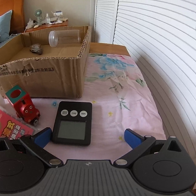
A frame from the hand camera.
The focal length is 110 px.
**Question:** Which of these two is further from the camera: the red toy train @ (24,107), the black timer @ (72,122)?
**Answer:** the black timer

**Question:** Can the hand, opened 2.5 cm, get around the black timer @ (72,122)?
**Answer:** nope

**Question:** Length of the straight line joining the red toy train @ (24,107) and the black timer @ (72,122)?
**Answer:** 6.9 cm

